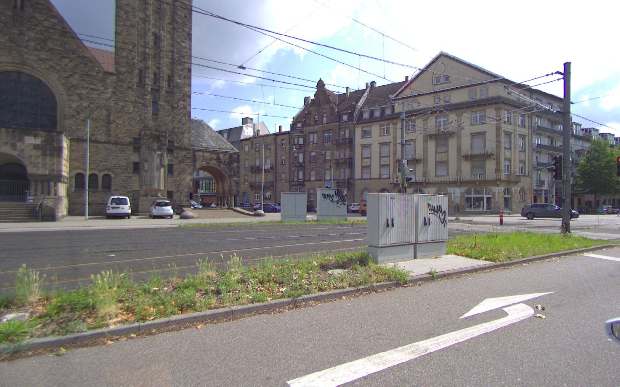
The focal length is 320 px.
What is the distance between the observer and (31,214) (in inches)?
902

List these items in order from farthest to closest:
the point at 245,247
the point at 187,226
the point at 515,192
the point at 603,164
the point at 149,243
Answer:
the point at 603,164 > the point at 515,192 > the point at 187,226 > the point at 149,243 > the point at 245,247

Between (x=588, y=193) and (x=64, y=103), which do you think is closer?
(x=64, y=103)

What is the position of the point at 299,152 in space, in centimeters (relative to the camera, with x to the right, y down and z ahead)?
(-256, -857, 6468)

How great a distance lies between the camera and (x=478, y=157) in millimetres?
46709

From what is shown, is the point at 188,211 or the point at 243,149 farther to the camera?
the point at 243,149

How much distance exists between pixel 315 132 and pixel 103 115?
38950 millimetres

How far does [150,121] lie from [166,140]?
6.16 meters

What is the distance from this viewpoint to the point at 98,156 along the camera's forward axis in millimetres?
29929

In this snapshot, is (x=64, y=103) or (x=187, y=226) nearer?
(x=187, y=226)

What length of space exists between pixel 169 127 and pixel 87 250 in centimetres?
2818

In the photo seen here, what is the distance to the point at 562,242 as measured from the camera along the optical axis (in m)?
9.03

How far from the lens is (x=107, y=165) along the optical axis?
30.2 m

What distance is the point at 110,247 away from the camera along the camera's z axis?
8.23 m

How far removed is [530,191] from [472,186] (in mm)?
10778

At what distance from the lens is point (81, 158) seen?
29.2 meters

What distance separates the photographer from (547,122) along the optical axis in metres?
53.9

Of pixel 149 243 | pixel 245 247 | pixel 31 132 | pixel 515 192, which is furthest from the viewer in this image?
pixel 515 192

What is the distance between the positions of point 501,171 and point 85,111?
167 ft

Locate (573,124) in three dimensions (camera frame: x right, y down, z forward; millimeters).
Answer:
(55995, -14606, 68195)

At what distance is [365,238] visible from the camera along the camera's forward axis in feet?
22.3

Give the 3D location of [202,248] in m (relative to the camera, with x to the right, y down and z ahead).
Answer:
(-2.83, 1.31, 8.23)

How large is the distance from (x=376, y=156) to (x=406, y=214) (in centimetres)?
4984
